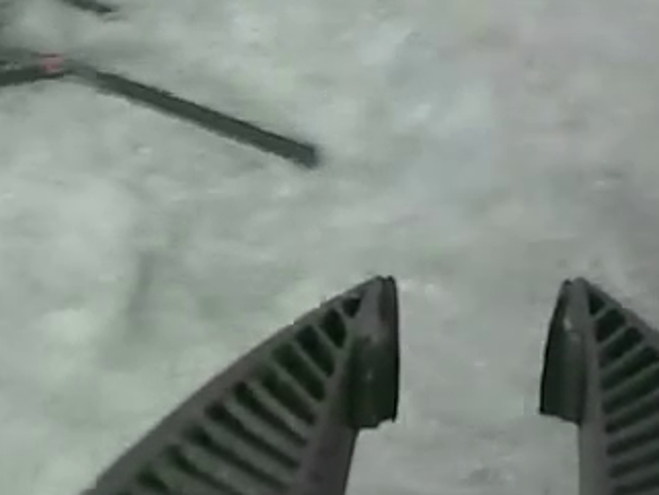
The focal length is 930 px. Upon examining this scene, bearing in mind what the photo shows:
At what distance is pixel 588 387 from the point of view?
0.357 feet

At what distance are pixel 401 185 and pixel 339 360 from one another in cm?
12.8

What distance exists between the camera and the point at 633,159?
235 mm

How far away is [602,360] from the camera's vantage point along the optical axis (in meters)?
0.11

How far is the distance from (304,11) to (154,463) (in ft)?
0.57

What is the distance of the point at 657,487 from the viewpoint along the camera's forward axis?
92 millimetres

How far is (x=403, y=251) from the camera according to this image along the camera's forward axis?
23.6 centimetres

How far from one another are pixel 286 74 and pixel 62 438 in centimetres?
10.4

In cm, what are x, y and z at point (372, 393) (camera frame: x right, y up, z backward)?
(0.6, -1.8, -12.0)

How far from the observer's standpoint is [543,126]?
0.24 m

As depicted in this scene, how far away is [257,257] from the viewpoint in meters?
0.24

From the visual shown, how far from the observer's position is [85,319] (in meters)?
0.24

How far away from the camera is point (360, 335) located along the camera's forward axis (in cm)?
11.9

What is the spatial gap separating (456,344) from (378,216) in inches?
1.48

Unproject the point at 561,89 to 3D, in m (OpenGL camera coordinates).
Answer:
(0.061, 0.042, -0.240)

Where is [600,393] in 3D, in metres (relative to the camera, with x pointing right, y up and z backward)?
(0.031, -0.017, -0.107)

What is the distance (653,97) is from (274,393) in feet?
0.54
